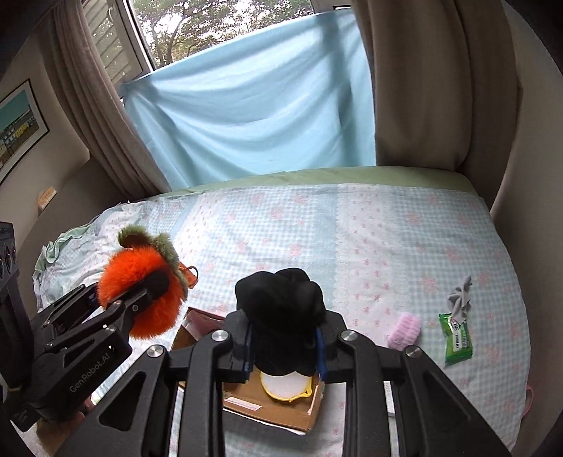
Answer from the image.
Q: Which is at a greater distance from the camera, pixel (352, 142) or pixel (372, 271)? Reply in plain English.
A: Of pixel (352, 142) and pixel (372, 271), the one sitting further away is pixel (352, 142).
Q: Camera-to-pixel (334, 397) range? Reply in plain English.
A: The distance from the camera to pixel (334, 397) is 340 millimetres.
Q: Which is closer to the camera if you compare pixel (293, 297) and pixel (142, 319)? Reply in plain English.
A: Pixel (293, 297) and pixel (142, 319) differ in depth, and the closer of them is pixel (293, 297).
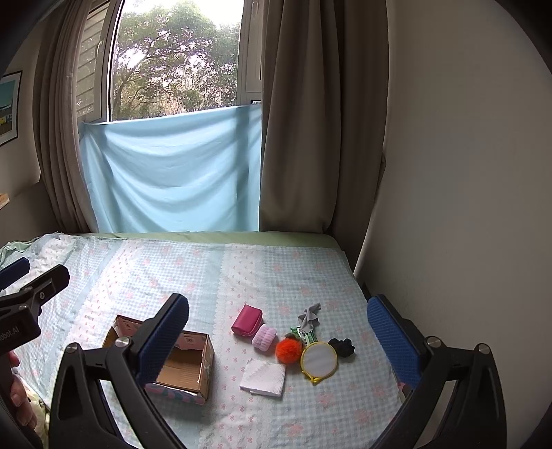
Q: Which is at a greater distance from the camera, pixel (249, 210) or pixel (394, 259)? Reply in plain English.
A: Of pixel (249, 210) and pixel (394, 259), the one sitting further away is pixel (249, 210).
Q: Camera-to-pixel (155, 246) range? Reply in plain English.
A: The distance from the camera to pixel (155, 246) is 931 millimetres.
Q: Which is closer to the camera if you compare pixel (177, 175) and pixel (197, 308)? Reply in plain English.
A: Pixel (177, 175) and pixel (197, 308) differ in depth, and the closer of them is pixel (197, 308).
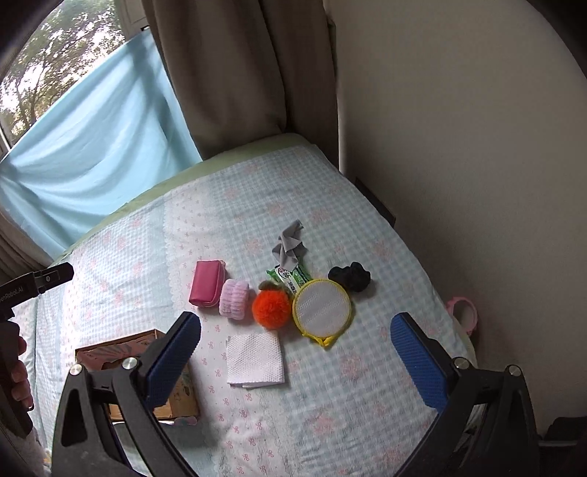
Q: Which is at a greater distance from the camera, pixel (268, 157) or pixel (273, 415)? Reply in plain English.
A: Of pixel (268, 157) and pixel (273, 415), the one sitting further away is pixel (268, 157).
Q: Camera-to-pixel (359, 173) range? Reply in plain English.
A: The distance from the camera to pixel (359, 173) is 839 millimetres.
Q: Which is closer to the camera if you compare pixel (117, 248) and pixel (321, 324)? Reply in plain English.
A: Pixel (117, 248) and pixel (321, 324) differ in depth, and the closer of them is pixel (321, 324).
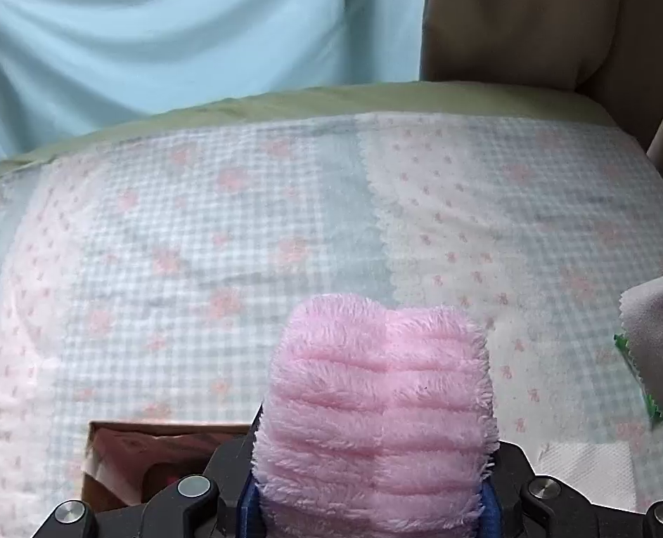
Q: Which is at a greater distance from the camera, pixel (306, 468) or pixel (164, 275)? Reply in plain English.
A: Of pixel (306, 468) and pixel (164, 275), the one sitting further away is pixel (164, 275).
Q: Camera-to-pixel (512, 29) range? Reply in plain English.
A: The distance from the camera to pixel (512, 29) is 674 millimetres.
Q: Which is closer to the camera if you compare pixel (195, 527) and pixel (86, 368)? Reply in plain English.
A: Pixel (195, 527) and pixel (86, 368) differ in depth, and the closer of them is pixel (195, 527).
